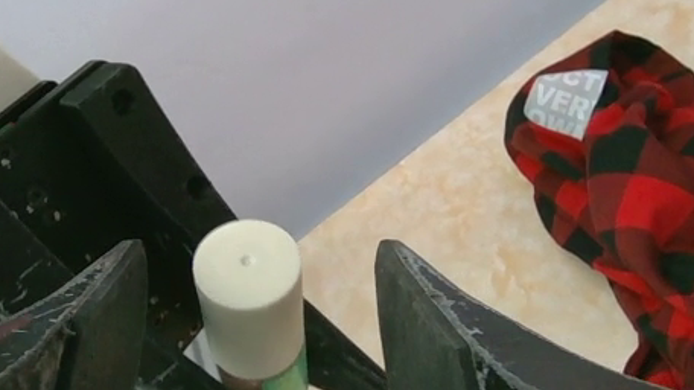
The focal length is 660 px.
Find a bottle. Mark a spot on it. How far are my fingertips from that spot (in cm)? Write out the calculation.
Where the fingertips would meet: at (262, 254), depth: about 14.9 cm
Bottle: at (245, 265), depth: about 13.9 cm
Ahead = object depth - fingertip depth = 13.9 - 14.9 = -1.0 cm
Right of the fingertips: about -0.3 cm
Down from the fingertips: about 0.1 cm
Total distance = sqrt(ahead^2 + right^2 + down^2) = sqrt((-1.0)^2 + (-0.3)^2 + 0.1^2) = 1.0 cm
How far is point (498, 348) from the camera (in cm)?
8.6
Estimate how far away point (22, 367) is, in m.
0.078
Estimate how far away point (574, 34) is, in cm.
68.6
